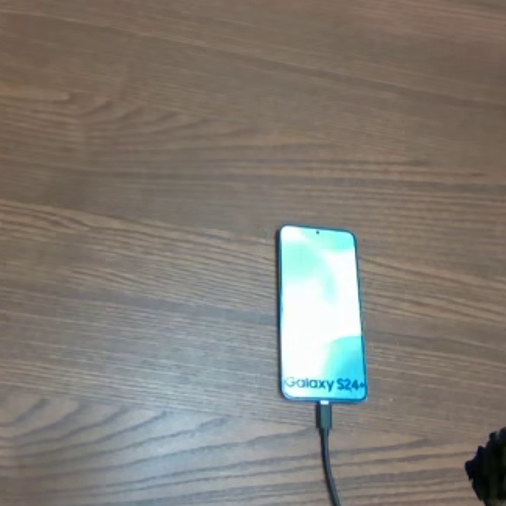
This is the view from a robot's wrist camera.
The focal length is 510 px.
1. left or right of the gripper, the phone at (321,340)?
Right
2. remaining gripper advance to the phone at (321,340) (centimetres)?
Approximately 30.3 centimeters
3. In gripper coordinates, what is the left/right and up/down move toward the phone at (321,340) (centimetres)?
10.0 centimeters right / 16.8 centimeters down
